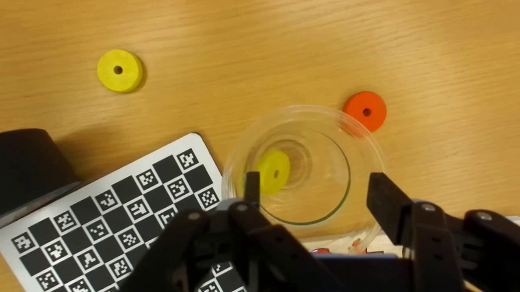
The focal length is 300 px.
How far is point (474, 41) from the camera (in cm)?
26.6
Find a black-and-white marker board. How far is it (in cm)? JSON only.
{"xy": [74, 246], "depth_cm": 26.5}
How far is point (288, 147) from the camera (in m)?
0.261
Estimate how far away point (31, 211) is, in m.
0.256
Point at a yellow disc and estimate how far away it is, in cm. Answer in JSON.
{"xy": [120, 67], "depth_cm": 25.7}
